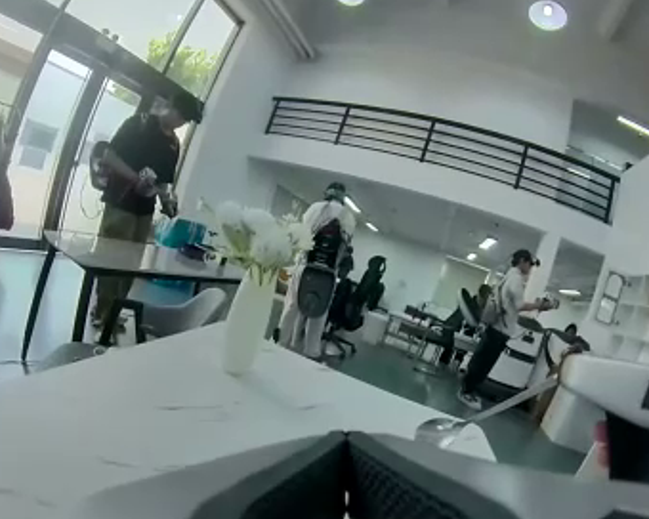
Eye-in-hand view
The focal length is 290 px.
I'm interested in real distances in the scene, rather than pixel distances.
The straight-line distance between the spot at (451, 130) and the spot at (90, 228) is 5.49m.
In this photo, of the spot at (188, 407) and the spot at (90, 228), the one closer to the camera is the spot at (188, 407).
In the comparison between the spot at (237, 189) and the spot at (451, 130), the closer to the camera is the spot at (451, 130).
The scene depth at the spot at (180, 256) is 1.67m.
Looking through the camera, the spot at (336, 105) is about 4.86m away.
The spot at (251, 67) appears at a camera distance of 4.60m.
